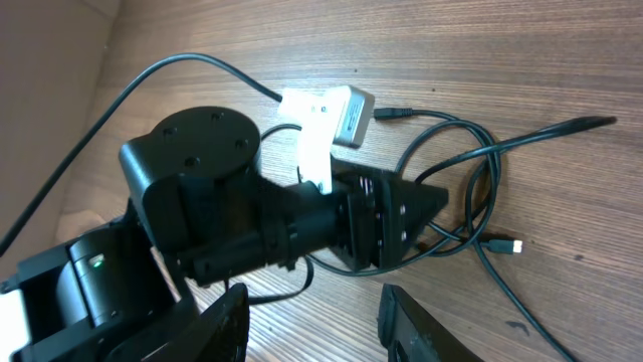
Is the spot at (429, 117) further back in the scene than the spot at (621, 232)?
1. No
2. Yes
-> 2
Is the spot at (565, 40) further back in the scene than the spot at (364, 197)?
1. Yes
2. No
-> 1
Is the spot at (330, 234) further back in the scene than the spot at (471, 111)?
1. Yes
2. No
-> 2
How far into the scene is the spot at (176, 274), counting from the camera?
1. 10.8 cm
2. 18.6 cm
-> 2
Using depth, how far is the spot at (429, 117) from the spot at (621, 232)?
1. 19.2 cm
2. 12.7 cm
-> 1
